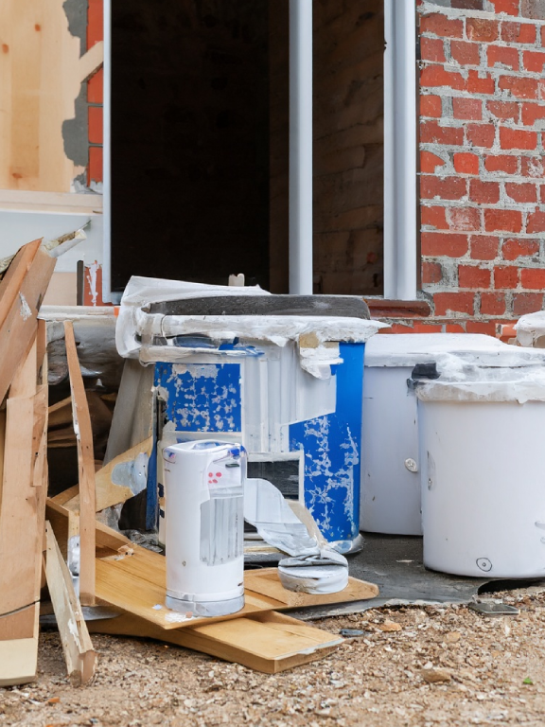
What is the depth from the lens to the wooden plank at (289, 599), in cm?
263.1
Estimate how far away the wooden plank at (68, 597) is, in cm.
218.0
